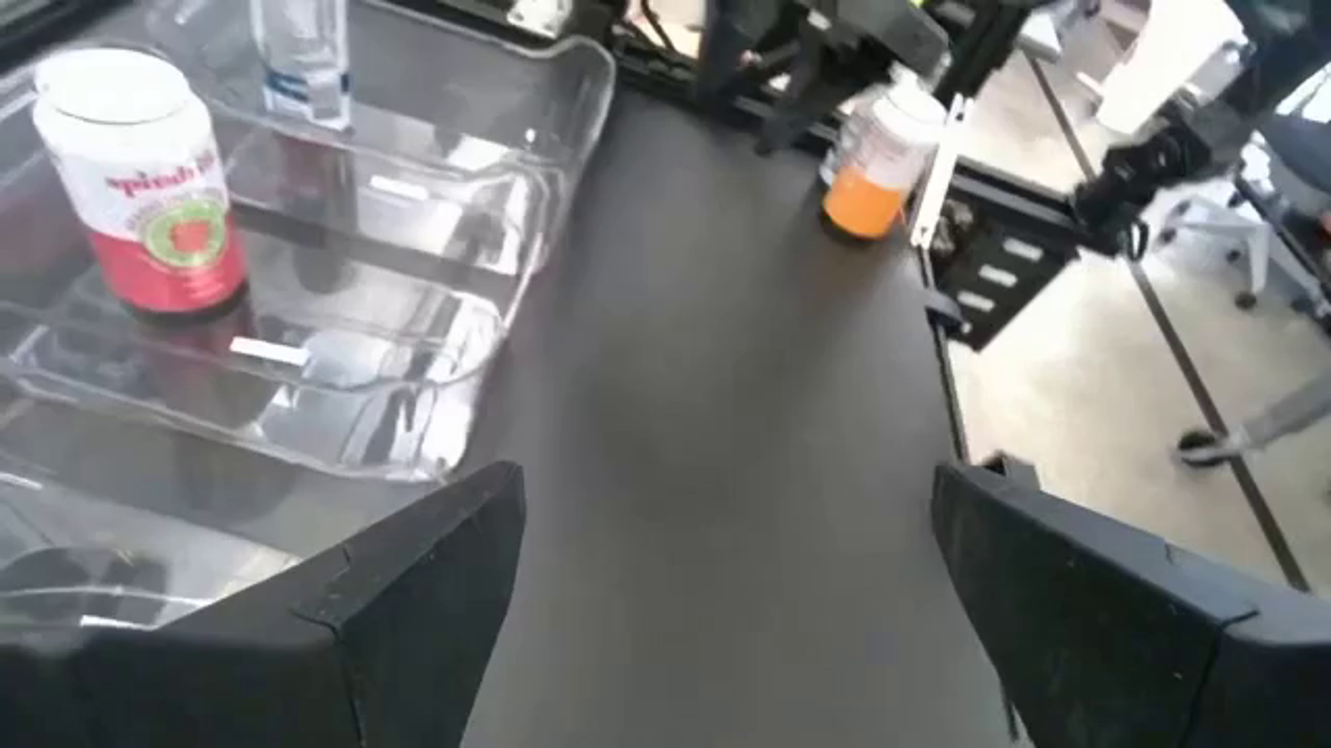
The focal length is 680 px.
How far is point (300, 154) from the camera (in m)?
0.490
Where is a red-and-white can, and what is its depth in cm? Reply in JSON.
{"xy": [121, 121], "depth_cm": 29.6}
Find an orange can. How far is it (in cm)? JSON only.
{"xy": [889, 154], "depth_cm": 57.7}
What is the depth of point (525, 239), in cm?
50.4
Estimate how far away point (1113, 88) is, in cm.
348.0
